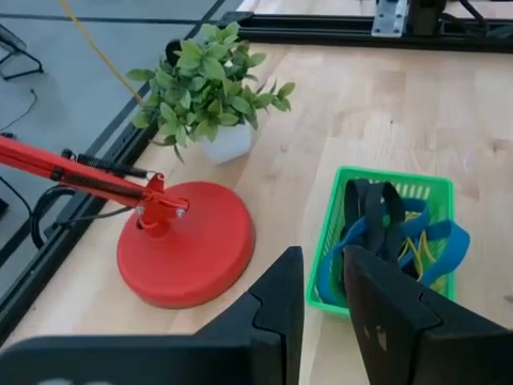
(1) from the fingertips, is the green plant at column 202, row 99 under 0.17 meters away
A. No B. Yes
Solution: A.
